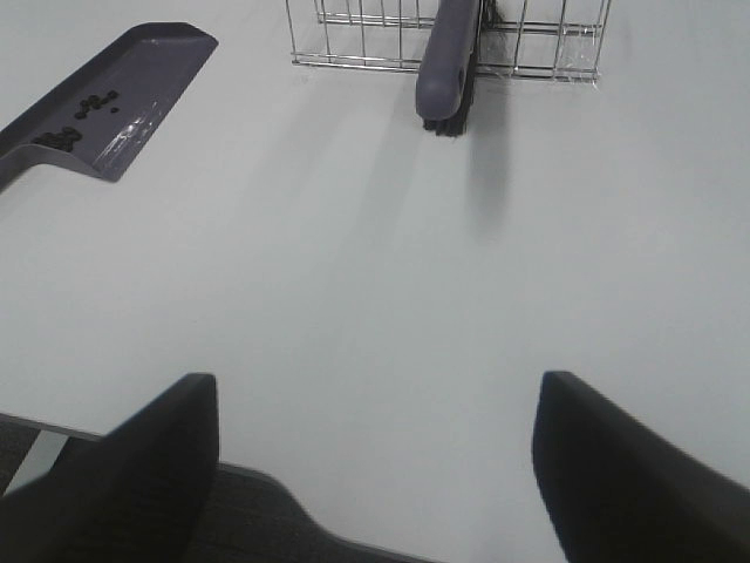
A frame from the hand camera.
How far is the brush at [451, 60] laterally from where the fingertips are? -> Estimate: 5 cm to the right.
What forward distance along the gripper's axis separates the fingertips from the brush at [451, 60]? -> That'd be 27 cm.
